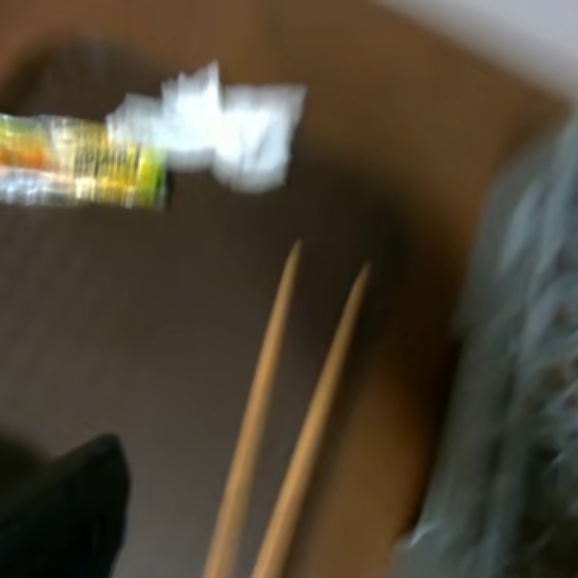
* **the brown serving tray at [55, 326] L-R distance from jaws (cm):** 19 to the left
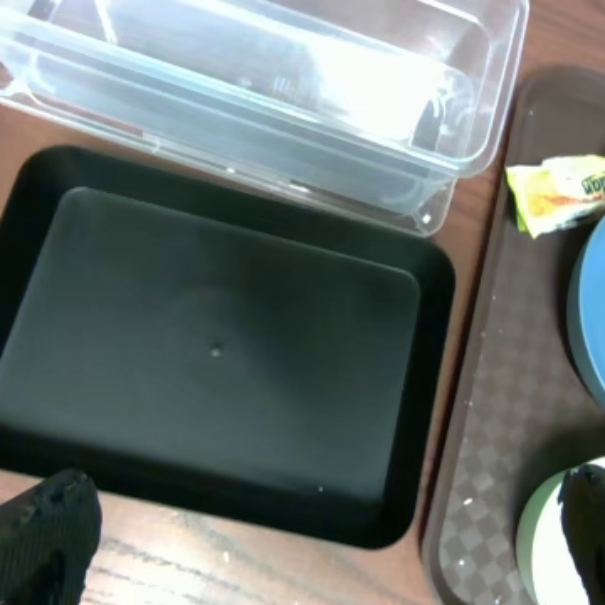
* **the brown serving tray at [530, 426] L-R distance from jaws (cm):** 14 to the right
